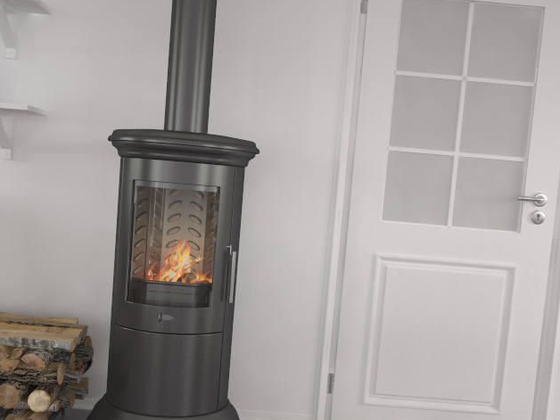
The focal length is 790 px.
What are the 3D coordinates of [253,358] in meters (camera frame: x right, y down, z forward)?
(-0.11, 0.64, 3.38)

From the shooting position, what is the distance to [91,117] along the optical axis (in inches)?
131

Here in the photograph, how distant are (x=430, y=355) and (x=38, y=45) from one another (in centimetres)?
210

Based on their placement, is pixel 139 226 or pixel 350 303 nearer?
pixel 139 226

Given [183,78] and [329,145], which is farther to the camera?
[329,145]

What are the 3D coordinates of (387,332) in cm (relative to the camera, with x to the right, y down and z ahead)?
(46, 53, 338)

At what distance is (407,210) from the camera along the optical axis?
338 cm

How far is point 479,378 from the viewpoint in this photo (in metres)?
3.39

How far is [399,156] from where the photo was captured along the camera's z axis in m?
3.37

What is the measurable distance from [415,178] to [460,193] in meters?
0.20

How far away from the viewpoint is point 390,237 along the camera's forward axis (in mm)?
3367

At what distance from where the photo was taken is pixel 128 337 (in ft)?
9.20

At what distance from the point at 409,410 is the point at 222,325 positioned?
1.04 m

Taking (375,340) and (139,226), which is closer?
(139,226)

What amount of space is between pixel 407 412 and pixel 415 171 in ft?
3.43

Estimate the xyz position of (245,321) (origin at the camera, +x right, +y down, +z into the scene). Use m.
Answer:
(-0.15, 0.48, 3.37)

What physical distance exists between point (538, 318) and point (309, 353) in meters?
1.00

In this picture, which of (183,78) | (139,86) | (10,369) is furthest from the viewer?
(139,86)

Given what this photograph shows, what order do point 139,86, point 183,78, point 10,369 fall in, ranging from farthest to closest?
point 139,86, point 183,78, point 10,369

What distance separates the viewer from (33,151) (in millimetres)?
3335

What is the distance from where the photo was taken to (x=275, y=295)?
3.37 meters

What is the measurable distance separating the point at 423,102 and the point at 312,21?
0.57 metres

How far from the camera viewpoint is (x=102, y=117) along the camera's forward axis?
10.9 feet
